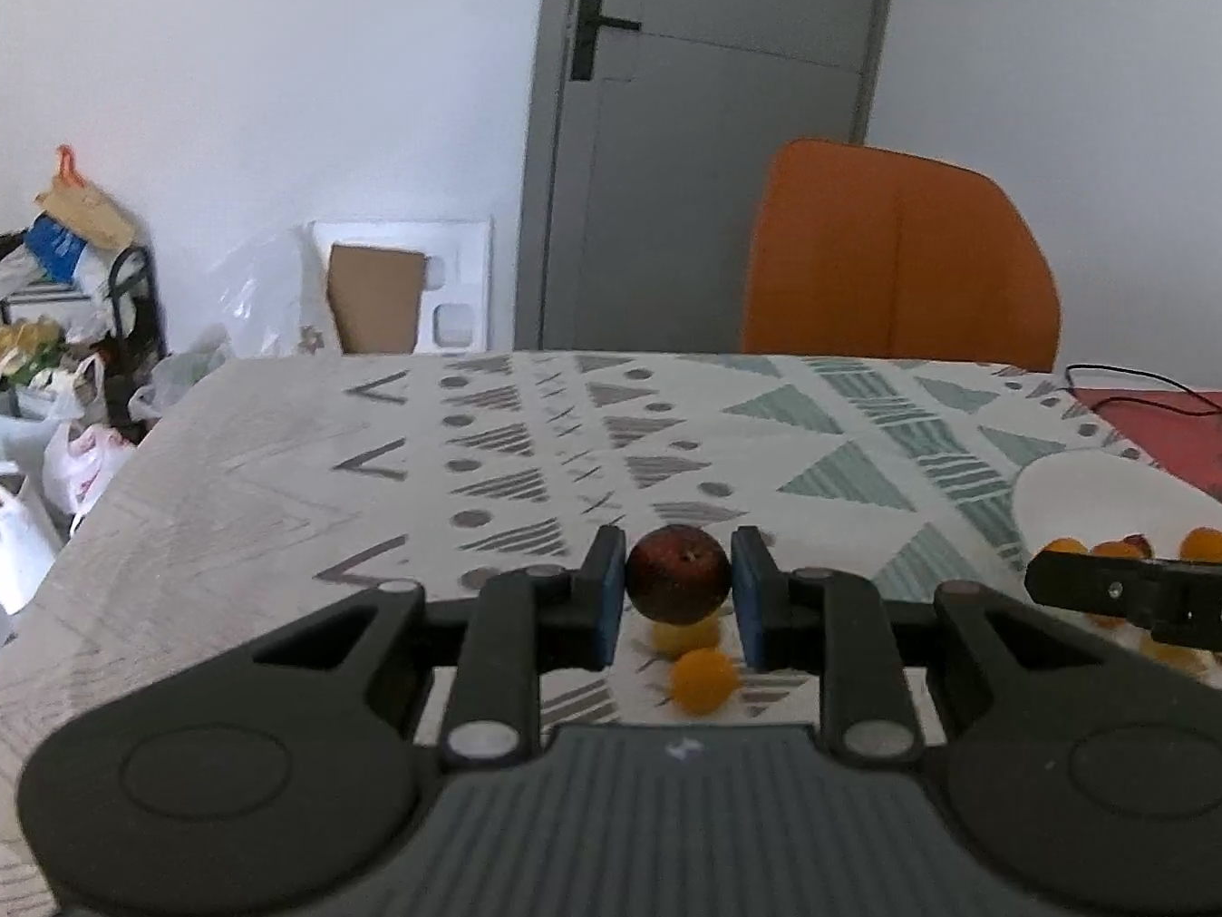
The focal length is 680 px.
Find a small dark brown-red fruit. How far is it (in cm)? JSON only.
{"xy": [676, 577], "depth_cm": 12.4}
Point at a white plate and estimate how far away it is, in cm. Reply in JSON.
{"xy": [1089, 499], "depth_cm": 35.1}
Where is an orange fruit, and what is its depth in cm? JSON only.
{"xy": [701, 679], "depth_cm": 22.4}
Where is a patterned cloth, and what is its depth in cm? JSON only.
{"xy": [298, 482], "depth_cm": 30.4}
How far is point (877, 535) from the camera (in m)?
0.334
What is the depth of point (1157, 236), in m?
0.876
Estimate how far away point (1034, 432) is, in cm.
46.7
